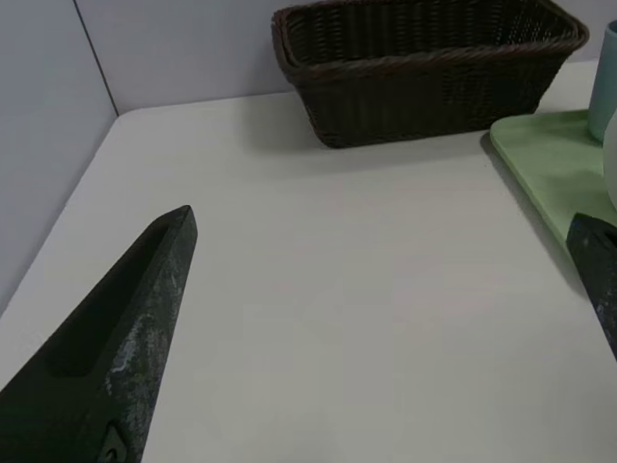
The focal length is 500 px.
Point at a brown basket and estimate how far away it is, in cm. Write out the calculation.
Location: (414, 65)
Endpoints: (289, 80), (585, 42)
Size in pixels = √((585 - 289)² + (80 - 42)²) = 298 px
Actual size ≈ 26.9 cm
Distance from the camera = focal length × actual size / size in pixels = 500 × 26.9 / 298 = 45.1 cm
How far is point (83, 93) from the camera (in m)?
0.57
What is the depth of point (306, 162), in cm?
51.3
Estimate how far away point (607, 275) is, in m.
0.11
